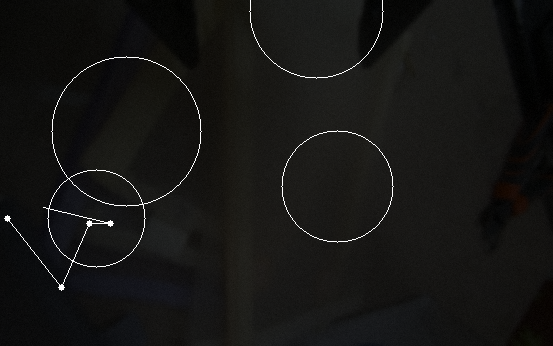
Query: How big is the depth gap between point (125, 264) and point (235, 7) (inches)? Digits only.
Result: 0.9
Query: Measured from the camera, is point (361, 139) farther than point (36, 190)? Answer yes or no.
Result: yes
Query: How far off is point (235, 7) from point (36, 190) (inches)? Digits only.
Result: 5.1
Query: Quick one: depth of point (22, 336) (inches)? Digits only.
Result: 4.6
